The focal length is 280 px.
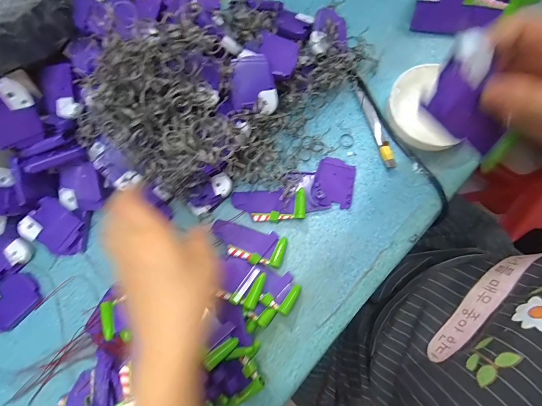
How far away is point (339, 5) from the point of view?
15.73 inches

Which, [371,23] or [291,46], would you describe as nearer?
[291,46]

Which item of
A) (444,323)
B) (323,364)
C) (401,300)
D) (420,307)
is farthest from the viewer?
(323,364)

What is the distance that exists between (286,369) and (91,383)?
0.208 metres

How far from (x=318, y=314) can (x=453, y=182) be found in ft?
0.731

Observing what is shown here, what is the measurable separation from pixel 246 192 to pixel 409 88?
0.789 feet

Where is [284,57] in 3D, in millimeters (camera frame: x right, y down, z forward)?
(15, -169, 325)

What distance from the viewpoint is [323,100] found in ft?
1.228

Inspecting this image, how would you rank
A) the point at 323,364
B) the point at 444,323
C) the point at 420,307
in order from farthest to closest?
the point at 323,364
the point at 420,307
the point at 444,323

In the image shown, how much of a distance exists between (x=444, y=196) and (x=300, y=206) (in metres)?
0.175

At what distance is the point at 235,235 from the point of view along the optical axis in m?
0.335

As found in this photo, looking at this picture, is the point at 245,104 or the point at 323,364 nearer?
the point at 245,104

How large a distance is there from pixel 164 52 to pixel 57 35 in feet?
0.461

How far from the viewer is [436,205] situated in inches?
13.29

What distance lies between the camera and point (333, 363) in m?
0.417

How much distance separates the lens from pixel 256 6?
1.101 ft

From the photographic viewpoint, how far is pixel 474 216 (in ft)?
1.572

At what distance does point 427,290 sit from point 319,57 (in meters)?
0.311

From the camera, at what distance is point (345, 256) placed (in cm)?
33.1

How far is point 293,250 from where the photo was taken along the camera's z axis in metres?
0.334

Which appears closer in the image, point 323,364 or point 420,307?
point 420,307

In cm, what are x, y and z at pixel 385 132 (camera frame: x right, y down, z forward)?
(14.5, -8.9, 35.4)

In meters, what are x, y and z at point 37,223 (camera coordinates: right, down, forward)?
(-0.271, 0.024, 0.325)
